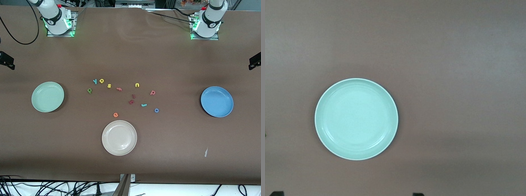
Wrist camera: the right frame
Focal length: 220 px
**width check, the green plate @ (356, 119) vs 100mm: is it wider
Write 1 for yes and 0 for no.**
1

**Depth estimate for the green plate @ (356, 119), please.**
53.6cm

